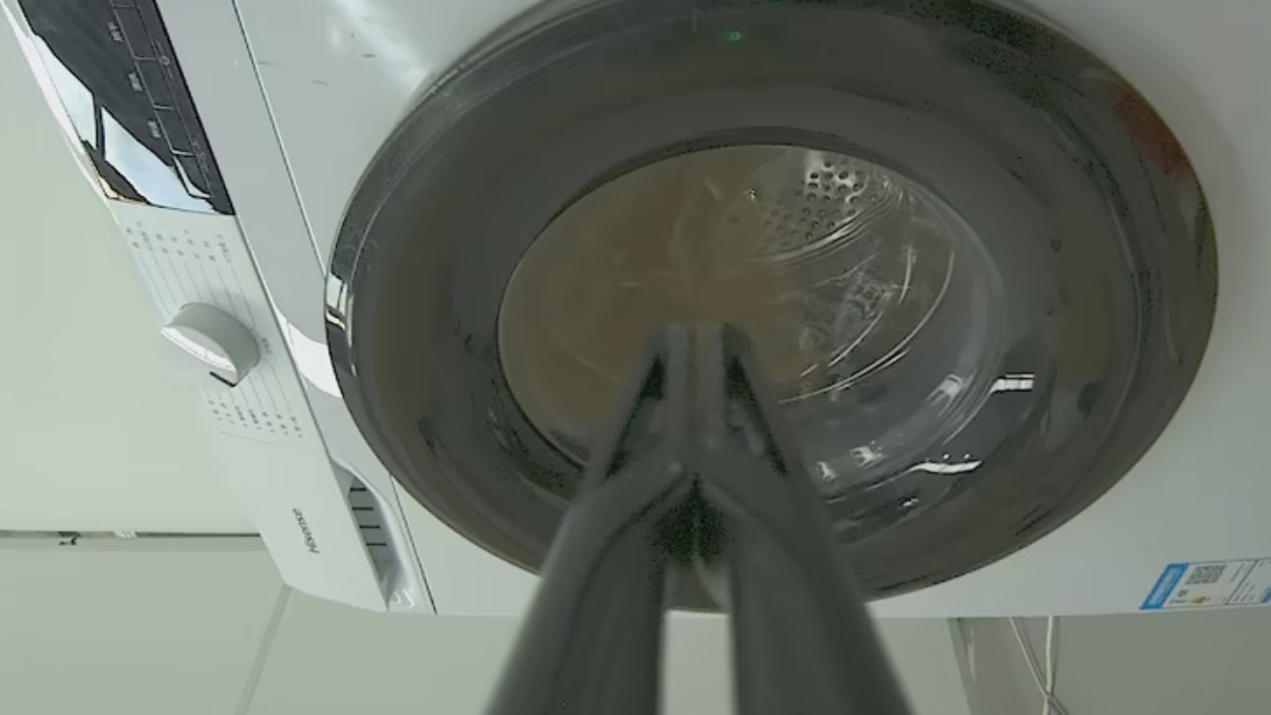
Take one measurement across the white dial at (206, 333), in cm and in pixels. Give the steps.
Real span ≈ 5.4 cm
Edges: (178, 312), (252, 368)
Span in pixels = sqrt((252 - 178)^2 + (368 - 312)^2) = 93 px
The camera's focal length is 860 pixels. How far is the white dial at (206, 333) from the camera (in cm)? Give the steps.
Depth = focal length * real span / span in pixels = 860 * 5.4 / 93 = 49.9 cm
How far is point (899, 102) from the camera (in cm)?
38.9
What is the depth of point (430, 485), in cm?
56.3
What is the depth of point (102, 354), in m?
1.252
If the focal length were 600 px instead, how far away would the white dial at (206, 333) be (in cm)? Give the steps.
Depth = focal length * real span / span in pixels = 600 * 5.4 / 93 = 34.8 cm
